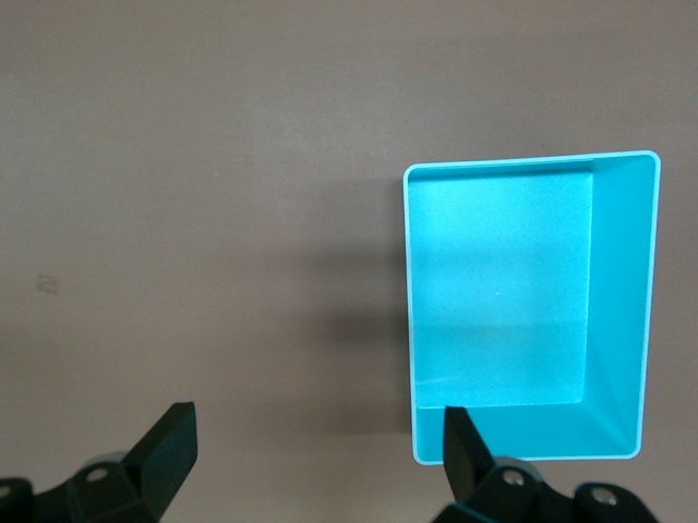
- By how much, and which way, is the blue box seen at (622, 316) off to the side of the gripper?
[A] 31.0 centimeters to the left [B] 31.0 centimeters to the right
- B
- Report the distance the blue box seen at (622, 316) lies ahead of the fingertips along the gripper's heading.
[A] 29.0 centimeters [B] 55.6 centimeters [C] 7.9 centimeters [D] 15.1 centimeters
- A
